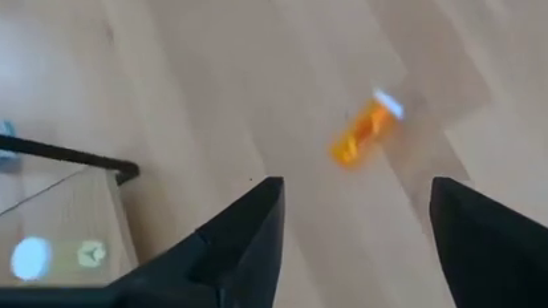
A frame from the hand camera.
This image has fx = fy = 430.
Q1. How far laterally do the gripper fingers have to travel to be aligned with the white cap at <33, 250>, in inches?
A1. About 7.6 in to the left, I think.

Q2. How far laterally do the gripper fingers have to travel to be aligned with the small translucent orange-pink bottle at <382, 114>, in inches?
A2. About 1.7 in to the right, I think.

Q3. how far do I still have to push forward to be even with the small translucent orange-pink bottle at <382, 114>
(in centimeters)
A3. 22.7 cm or so.

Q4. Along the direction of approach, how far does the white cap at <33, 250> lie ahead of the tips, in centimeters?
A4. 13.5 cm.

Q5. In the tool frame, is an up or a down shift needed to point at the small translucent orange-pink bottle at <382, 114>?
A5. The gripper should go down.

